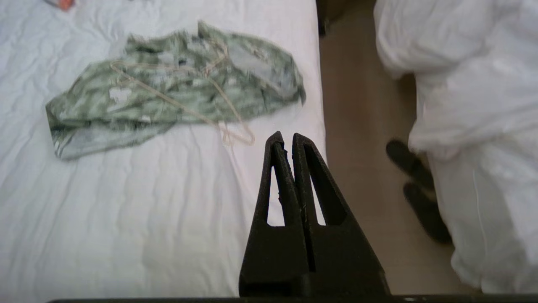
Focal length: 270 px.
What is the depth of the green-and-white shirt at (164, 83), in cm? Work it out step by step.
Actual size: about 57.9 cm
Endpoints: (46, 110), (291, 55)
Size in the image = sqrt((291 - 46)^2 + (110 - 55)^2) = 251 px
Distance from the camera = focal length * actual size / size in the image = 270 * 57.9 / 251 = 62.3 cm
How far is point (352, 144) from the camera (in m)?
1.270
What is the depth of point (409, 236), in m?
1.106
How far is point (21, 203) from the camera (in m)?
0.550
